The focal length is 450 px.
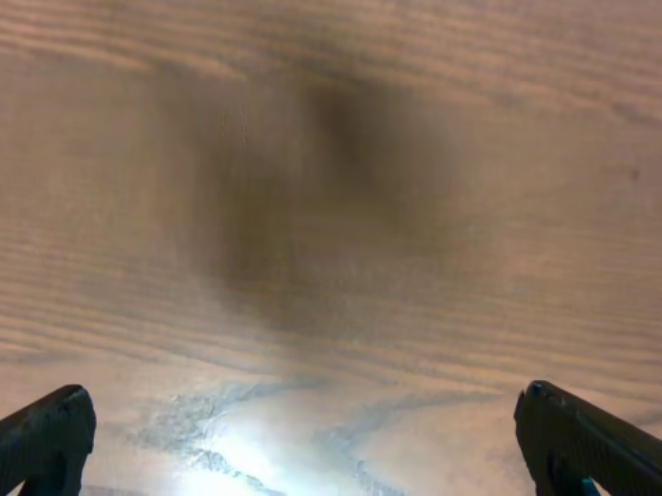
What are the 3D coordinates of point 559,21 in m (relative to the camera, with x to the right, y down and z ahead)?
(0.154, -0.154, 0.310)

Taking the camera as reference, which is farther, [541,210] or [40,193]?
[541,210]

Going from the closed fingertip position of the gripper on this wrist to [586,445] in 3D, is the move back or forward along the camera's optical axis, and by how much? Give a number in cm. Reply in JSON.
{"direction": "back", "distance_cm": 2.1}

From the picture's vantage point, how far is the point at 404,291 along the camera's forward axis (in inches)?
10.61

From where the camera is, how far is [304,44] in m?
0.289

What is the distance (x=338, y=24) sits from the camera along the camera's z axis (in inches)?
11.56

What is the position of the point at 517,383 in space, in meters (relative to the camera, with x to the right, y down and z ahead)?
(0.109, 0.080, 0.268)

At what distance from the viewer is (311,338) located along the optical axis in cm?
25.9

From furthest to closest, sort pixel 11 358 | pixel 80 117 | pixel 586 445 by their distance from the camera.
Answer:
1. pixel 80 117
2. pixel 11 358
3. pixel 586 445

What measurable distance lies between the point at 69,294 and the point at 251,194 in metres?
0.120

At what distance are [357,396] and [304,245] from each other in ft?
0.303

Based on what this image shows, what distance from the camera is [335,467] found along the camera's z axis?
24.9cm

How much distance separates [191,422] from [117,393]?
0.145 feet

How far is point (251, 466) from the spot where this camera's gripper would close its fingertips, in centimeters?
17.8

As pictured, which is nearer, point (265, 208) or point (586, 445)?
point (586, 445)

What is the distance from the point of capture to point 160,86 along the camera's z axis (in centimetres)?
27.5

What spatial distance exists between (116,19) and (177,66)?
0.052 metres

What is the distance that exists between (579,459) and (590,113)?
11.31 inches

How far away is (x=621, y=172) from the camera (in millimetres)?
297

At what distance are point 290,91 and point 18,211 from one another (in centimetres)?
17.9

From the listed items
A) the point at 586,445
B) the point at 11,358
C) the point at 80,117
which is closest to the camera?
the point at 586,445

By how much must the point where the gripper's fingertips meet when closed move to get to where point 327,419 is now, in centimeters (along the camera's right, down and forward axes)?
(0.4, 6.3, 15.8)

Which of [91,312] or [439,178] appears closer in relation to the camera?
[91,312]

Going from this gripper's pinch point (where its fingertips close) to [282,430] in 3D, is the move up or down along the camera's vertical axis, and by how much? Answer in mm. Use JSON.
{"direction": "down", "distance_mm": 69}

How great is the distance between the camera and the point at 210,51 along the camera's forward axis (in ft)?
0.925

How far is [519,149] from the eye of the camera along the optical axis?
292mm

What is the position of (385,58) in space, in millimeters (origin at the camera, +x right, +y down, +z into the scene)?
(35, -123, 293)
